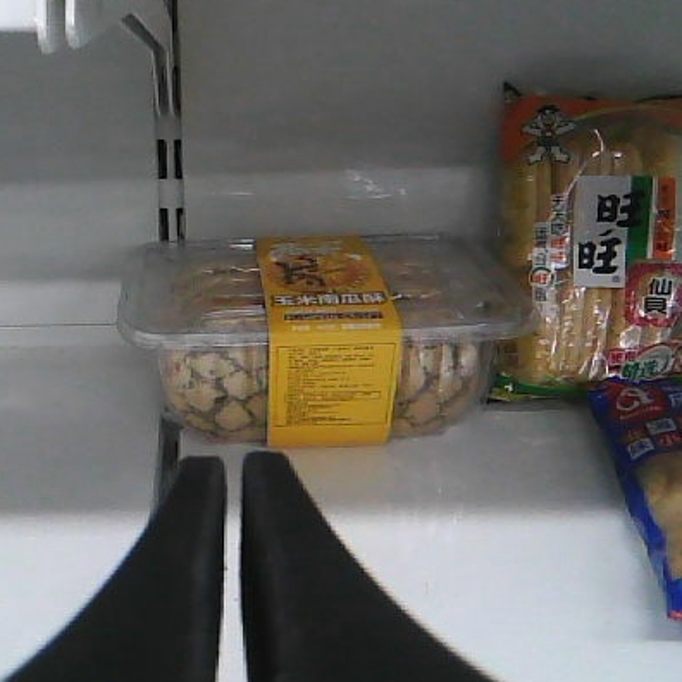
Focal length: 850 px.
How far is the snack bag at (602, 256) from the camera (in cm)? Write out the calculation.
Actual size ≈ 18.2 cm
Endpoints: (599, 378), (606, 100)
Size in the image = sqrt((606 - 599)^2 + (378 - 100)^2) = 278 px
Distance from the camera = focal length * actual size / size in the image = 850 * 18.2 / 278 = 55.6 cm
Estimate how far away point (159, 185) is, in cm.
61.2
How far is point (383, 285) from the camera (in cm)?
51.9
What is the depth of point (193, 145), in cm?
60.1
